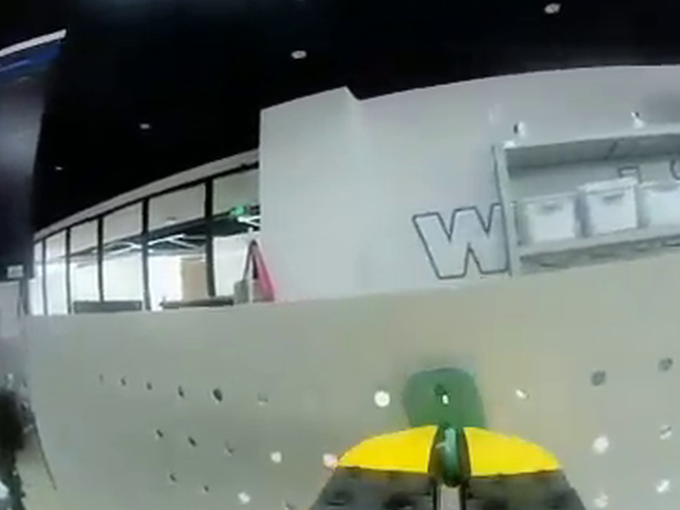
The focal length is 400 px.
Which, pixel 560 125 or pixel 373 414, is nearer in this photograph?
pixel 373 414

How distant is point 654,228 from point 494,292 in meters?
2.074

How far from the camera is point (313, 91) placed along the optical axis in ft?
9.205

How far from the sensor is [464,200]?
2534 mm

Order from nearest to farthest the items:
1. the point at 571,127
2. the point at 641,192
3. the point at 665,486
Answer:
the point at 665,486, the point at 641,192, the point at 571,127

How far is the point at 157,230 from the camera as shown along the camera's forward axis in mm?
4361

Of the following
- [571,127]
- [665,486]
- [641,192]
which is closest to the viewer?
[665,486]

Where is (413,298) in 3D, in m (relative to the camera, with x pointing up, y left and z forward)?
(-0.015, -0.025, 0.133)

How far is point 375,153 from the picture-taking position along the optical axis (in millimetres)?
2772

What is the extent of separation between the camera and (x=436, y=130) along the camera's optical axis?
103.63 inches

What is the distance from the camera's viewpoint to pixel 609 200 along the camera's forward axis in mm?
1628

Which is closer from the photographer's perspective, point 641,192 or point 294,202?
point 641,192

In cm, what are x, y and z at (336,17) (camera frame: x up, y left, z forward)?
(137.7, 9.8, 206.0)

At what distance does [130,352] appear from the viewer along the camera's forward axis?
0.621ft

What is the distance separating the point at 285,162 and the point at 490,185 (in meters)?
1.479

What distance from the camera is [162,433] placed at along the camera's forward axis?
7.07 inches

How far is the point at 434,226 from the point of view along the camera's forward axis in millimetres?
2605

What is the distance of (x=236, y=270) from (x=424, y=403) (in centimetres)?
392.8

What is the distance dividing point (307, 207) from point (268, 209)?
0.319 meters

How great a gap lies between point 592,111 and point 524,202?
1147mm

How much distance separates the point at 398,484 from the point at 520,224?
78.48 inches

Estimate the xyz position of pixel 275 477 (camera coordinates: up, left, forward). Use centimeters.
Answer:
(-9.4, 3.3, 15.2)

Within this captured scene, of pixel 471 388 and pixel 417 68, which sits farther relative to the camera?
pixel 417 68
